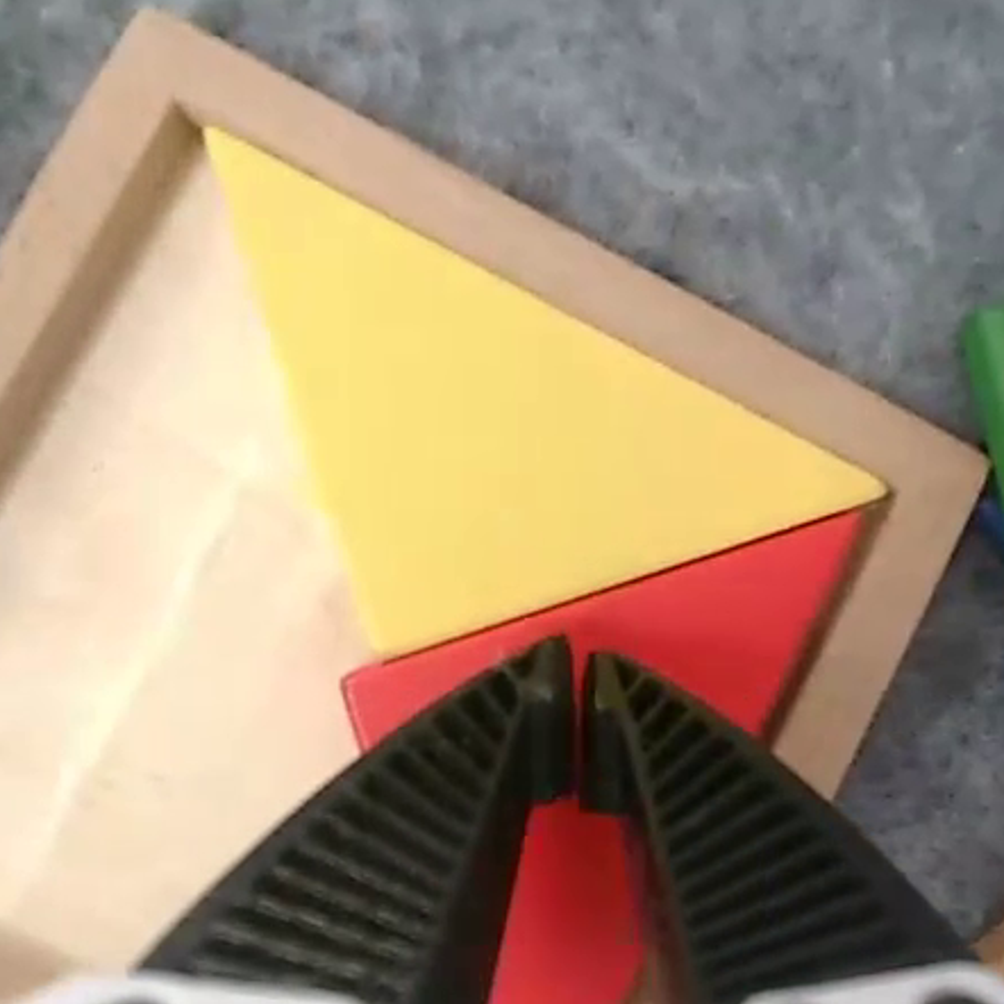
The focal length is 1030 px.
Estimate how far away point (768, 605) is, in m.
0.13
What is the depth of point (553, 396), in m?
0.13
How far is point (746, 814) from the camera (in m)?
0.10
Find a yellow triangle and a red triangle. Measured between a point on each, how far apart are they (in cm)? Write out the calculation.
Yellow triangle: pixel (509, 464), depth: about 13.1 cm
Red triangle: pixel (721, 623), depth: about 13.2 cm
Difference across the image: about 3.4 cm
Depth difference = 13.2 - 13.1 = 0.1 cm
Straight-line distance = sqrt(difference across the image^2 + depth difference^2) = sqrt(3.4^2 + 0.1^2) = 3.4 cm
